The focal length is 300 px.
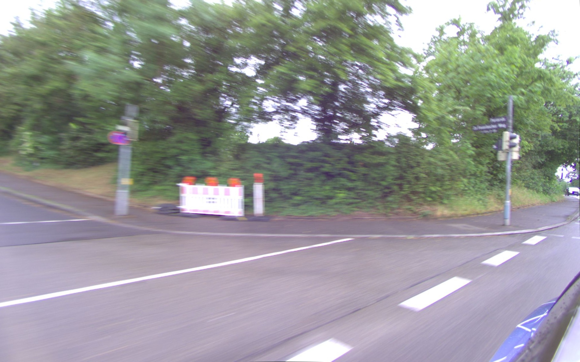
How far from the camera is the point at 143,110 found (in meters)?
12.5

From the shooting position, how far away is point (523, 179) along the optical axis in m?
19.3

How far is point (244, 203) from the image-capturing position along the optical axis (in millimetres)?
10500

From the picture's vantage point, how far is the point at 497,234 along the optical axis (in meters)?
8.51

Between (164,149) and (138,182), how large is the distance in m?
1.88

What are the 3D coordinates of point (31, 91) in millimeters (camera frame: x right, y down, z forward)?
(-13472, -4398, 15872)

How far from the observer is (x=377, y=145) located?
10495 millimetres

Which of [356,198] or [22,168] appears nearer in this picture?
[356,198]

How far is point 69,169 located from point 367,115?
17.1 m

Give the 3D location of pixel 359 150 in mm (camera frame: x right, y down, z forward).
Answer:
(2700, -945, 10966)

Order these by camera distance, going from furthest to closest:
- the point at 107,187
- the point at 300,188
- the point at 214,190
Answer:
1. the point at 107,187
2. the point at 300,188
3. the point at 214,190

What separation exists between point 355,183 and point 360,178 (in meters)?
0.41

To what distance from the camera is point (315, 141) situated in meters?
10.6

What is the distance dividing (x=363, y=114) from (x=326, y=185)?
264 centimetres

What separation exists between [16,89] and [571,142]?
3815cm

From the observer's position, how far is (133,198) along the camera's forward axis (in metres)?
12.2

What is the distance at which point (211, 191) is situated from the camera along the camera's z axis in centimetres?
1004

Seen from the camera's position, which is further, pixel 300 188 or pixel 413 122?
pixel 413 122

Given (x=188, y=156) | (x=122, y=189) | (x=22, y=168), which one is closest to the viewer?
(x=188, y=156)

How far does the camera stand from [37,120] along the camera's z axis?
17960 mm

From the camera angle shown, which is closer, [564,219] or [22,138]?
[564,219]

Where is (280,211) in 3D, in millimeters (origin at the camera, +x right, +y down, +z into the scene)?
(-190, 1113, 10316)

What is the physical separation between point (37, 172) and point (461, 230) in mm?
21626
